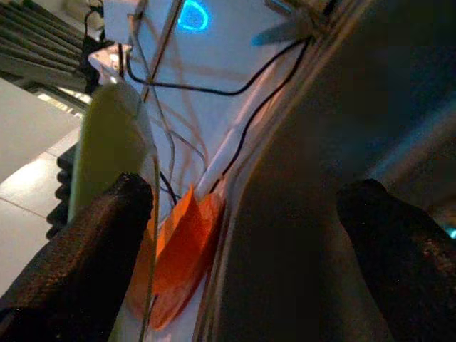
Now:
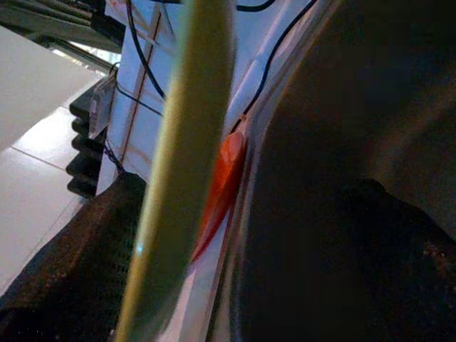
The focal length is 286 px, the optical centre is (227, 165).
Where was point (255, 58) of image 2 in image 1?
[233, 127]
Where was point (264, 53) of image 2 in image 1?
[241, 123]
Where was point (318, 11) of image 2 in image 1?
[286, 96]
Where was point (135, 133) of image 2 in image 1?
hidden
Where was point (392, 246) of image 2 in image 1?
on the gripper
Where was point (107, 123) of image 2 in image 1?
hidden
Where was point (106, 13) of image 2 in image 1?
[99, 82]
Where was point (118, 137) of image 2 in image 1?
hidden
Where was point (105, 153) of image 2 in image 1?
hidden
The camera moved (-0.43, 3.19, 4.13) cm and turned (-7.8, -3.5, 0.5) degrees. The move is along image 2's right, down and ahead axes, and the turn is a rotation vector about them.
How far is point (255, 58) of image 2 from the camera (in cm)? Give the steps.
In image 1: (233, 127)
Lens distortion: small
Without the rotation = (233, 127) rotated by (7.8, 3.5, -0.5) degrees = (250, 86)
Disparity in y = 86 - 58 = 28 px
Pixels from centre = 86 - 165 = -79 px
Depth = (focal length * move down - pixels from centre * move ahead) / disparity = (286 * 3.19 - (-79) * 4.13) / 28 = (912.34 - (-326.27)) / 28 = 1238.61 / 28 = 44.2 cm
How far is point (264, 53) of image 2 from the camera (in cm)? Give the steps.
In image 1: (241, 123)
Lens distortion: small
Without the rotation = (241, 123) rotated by (7.8, 3.5, -0.5) degrees = (259, 82)
Disparity in y = 82 - 53 = 29 px
Pixels from centre = 82 - 165 = -83 px
Depth = (focal length * move down - pixels from centre * move ahead) / disparity = (286 * 3.19 - (-83) * 4.13) / 29 = (912.34 - (-342.79)) / 29 = 1255.13 / 29 = 43.3 cm
